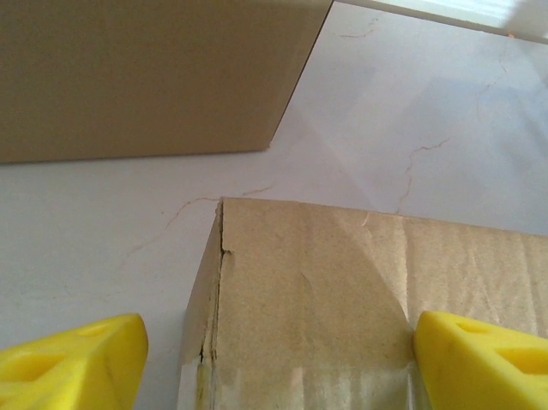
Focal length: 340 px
Of point (526, 56) and point (525, 359), the camera is farther from point (526, 56).
The camera is separated from point (457, 259) by 10.3 centimeters.
The camera sees point (248, 84) at a depth of 21.8 centimeters.
The distance from the camera to point (41, 56) is 16.3 centimeters.
Between point (91, 89) and point (532, 352), the distance is 22.0 centimeters.
In this image, the depth of point (532, 352) is roughly 6.9 centimeters.
From the lens, point (91, 89) is about 18.9 centimeters away.
